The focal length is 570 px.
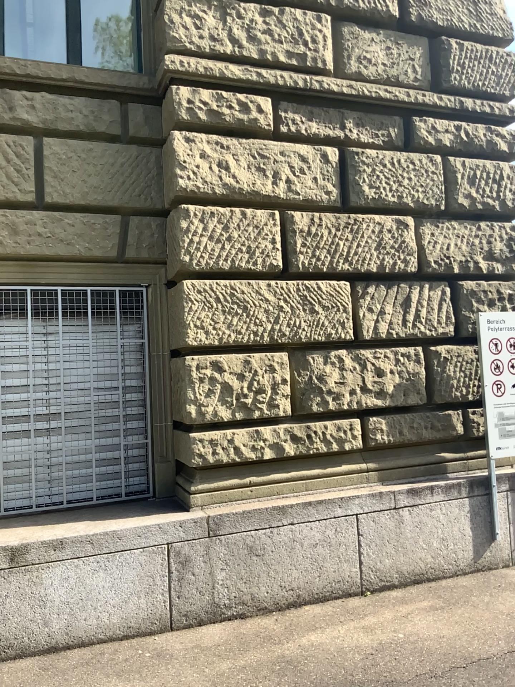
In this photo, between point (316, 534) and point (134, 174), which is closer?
point (316, 534)

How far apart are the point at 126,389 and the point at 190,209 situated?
55.0 inches

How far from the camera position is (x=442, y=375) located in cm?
443

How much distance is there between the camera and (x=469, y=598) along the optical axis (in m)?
3.73

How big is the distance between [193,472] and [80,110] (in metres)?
2.60

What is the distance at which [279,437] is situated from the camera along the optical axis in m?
3.89

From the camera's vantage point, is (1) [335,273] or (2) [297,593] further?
(1) [335,273]

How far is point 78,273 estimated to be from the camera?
3.95 metres

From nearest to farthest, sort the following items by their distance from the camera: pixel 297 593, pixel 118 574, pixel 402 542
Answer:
pixel 118 574 → pixel 297 593 → pixel 402 542

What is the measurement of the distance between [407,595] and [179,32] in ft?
13.5

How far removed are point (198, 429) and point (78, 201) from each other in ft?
5.79

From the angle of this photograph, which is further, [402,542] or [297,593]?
[402,542]

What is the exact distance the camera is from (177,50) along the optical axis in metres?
3.91

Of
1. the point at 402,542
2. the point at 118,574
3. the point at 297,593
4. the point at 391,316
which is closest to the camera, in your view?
the point at 118,574

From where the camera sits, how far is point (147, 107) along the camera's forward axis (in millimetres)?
4164

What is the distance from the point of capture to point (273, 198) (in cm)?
406

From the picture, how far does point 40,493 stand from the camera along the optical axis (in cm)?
389

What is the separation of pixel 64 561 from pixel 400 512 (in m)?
2.24

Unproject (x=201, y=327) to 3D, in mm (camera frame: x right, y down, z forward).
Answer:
(-366, -57, 3787)

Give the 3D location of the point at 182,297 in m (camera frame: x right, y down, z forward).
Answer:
(-0.49, -0.25, 3.76)

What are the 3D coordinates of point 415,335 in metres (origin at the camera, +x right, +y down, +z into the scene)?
(1.22, 0.00, 4.37)

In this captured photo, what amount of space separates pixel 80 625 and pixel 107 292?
2152 mm

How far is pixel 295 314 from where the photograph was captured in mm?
4023
